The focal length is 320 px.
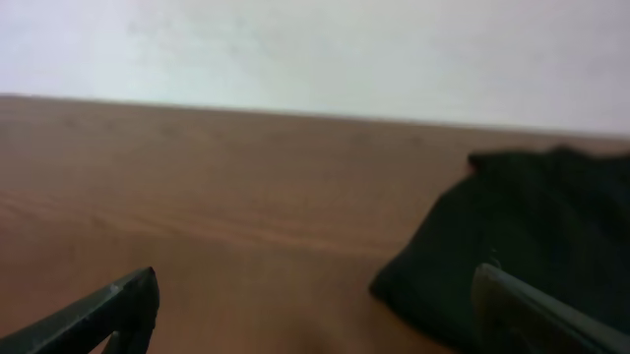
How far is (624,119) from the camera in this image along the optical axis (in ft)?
1.739

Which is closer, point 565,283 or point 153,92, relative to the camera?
point 565,283

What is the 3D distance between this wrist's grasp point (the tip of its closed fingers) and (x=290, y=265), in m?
0.214

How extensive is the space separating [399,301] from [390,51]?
411 millimetres

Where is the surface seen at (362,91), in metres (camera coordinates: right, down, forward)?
(0.090, -0.150, 0.570)

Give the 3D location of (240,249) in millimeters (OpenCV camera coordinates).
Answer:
(-71, 73, 317)

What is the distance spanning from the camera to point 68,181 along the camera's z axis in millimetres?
406

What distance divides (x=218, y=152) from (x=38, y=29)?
0.470m

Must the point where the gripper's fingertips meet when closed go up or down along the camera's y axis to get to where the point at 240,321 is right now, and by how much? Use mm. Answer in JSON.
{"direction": "down", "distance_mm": 81}

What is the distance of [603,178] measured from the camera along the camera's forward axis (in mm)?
409

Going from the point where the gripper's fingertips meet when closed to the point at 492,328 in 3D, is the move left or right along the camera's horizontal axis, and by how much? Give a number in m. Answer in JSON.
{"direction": "right", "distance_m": 0.049}

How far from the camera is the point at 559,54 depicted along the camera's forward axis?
0.493 m

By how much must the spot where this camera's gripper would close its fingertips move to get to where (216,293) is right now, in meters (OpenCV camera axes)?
(-0.083, 0.067, 0.180)

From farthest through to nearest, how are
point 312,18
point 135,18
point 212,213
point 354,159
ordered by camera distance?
1. point 135,18
2. point 312,18
3. point 354,159
4. point 212,213

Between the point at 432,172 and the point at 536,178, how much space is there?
0.129m

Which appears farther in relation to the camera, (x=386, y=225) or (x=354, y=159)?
(x=354, y=159)

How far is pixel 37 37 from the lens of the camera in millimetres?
612

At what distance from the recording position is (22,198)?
1.239 feet

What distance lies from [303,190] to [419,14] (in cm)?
33.5

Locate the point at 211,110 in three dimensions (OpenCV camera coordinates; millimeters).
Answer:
(-193, -125, 612)

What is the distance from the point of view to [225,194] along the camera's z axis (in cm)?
39.1

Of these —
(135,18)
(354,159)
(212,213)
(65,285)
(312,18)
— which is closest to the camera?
(65,285)

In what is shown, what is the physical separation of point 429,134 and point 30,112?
0.725m

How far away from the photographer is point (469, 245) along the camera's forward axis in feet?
1.046

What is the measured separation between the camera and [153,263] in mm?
299

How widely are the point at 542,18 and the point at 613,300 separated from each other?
406 millimetres

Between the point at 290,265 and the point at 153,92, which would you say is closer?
the point at 290,265
